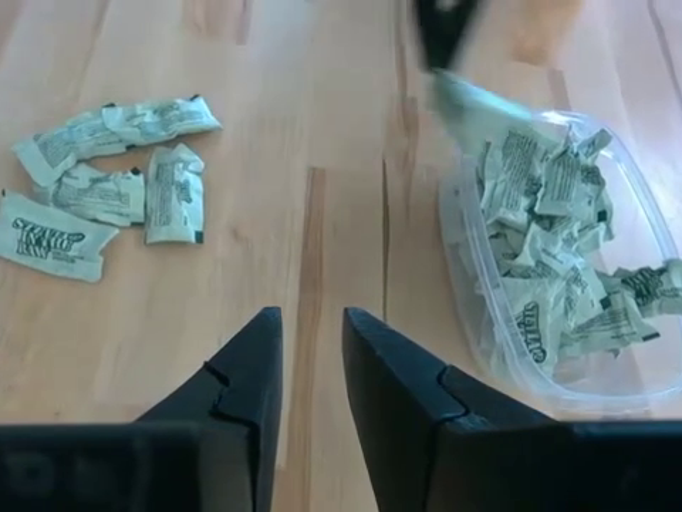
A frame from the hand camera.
left/right distance from the fingertips to the packet at (36, 235)
Give it in cm. Roughly is fine.
left by 12
If we only count the gripper's forward direction, how far is the packet at (36, 235) from the fingertips? Give it in cm. Roughly is fine. Just the number.
11
